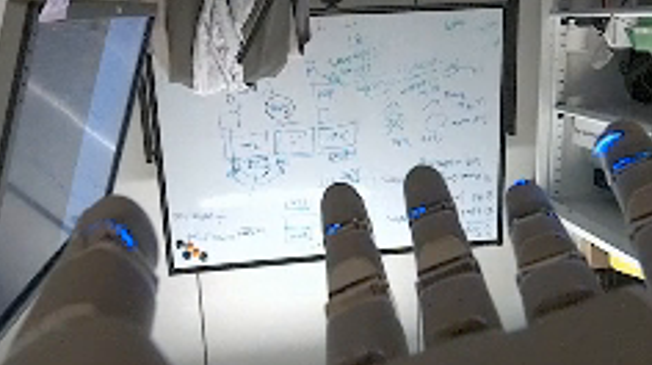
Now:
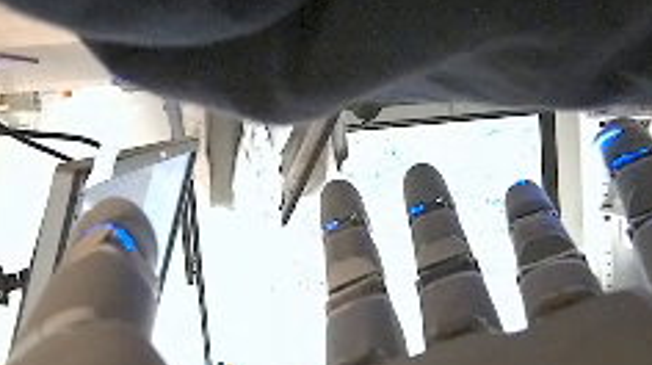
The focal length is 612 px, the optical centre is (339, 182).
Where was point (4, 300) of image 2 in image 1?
out of view
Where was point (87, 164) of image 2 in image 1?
out of view
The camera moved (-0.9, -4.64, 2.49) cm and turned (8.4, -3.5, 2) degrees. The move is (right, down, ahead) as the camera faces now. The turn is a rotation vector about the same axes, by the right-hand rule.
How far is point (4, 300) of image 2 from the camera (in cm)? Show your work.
Match in image 1: out of view, so can't triangulate
Depth by eye ~ 82.7 cm
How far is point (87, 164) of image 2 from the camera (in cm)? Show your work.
Match in image 1: out of view, so can't triangulate
Depth by eye ~ 55.8 cm
